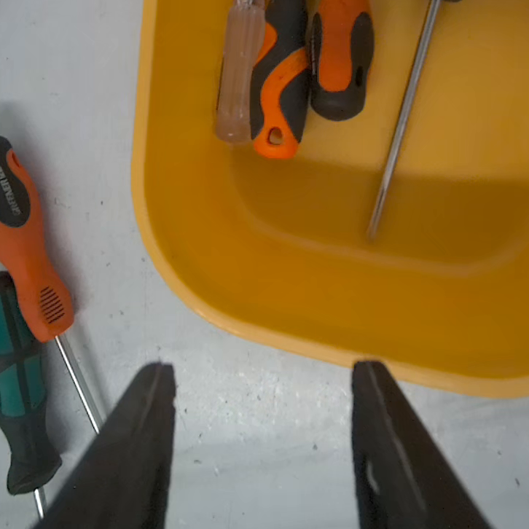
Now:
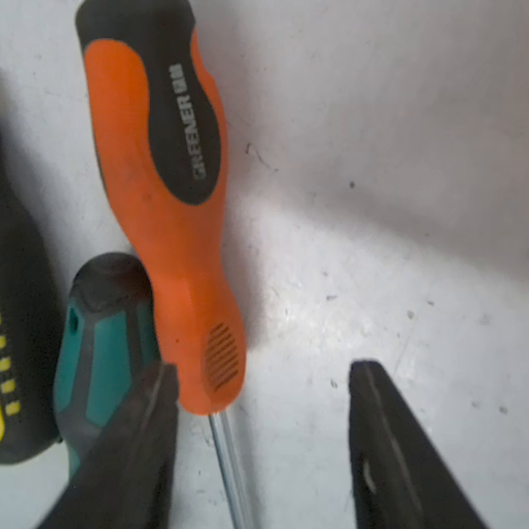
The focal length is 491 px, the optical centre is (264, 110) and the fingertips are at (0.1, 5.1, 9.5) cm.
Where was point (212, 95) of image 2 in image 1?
[22, 177]
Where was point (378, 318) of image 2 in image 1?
[131, 267]
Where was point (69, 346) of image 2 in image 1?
out of view
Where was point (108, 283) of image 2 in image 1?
out of view
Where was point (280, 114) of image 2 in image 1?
[63, 180]
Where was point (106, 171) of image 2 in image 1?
out of view
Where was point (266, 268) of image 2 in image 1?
[75, 259]
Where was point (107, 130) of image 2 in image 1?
out of view
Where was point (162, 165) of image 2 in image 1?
out of view
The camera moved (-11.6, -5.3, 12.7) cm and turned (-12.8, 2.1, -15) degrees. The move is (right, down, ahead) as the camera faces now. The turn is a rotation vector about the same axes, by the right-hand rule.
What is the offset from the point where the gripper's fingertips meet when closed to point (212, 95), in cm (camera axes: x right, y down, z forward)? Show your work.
Match in image 1: (22, 177)
Lens distortion: small
Without the rotation = (22, 177) rotated by (12.8, -2.1, 15) degrees = (2, -1)
Parallax in x = 2 − 212 = -210 px
Pixels from centre = 2 − 264 = -262 px
Depth = (focal length × move right − pixels from centre × move ahead) ÷ parallax = (491 × (-11.6) − (-262) × 12.7) ÷ (-210) = (-5695.6 − (-3327.4)) ÷ (-210) = -2368.2 ÷ (-210) = 11.3 cm
Right of the camera = (x − centre x) × depth ÷ focal length = (212 − 264) × 11.3 ÷ 491 = -1.2 cm
Down from the camera = (y − centre y) × depth ÷ focal length = (95 − 110) × 11.3 ÷ 491 = -0.3 cm
Offset = (right, down, depth) − fingertips = (-1.2, -0.3, 11.3) − (0.1, 5.1, 9.5) = (-1.3, -5.4, 1.8) cm
Between the fingers? no
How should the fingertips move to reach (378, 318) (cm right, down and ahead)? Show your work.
Match in image 1: (131, 267)
Lens distortion: small
Without the rotation = (131, 267) rotated by (12.8, -2.1, 15) degrees = (96, 114)
Parallax in x = 96 − 378 = -282 px
Pixels from centre = 96 − 264 = -168 px
Depth = (focal length × move right − pixels from centre × move ahead) ÷ parallax = (491 × (-11.6) − (-168) × 12.7) ÷ (-282) = (-5695.6 − (-2133.6)) ÷ (-282) = -3562 ÷ (-282) = 12.6 cm
Right of the camera ≈ 3.0 cm
Down from the camera ≈ 5.0 cm
Offset = (right, down, depth) − fingertips = (3.0, 5.0, 12.6) − (0.1, 5.1, 9.5) = (2.9, -0.1, 3.1) cm
Between the fingers? no
